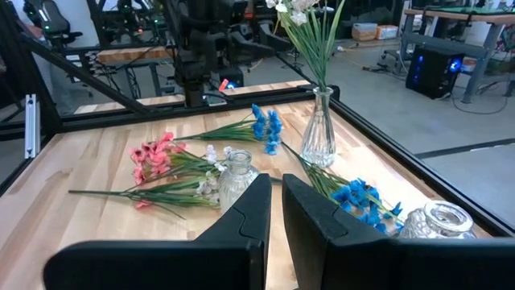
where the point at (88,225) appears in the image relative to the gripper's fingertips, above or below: below
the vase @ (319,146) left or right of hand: right
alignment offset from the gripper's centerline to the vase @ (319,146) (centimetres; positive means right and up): [10, -10]
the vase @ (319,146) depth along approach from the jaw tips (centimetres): 31
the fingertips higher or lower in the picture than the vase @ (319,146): lower
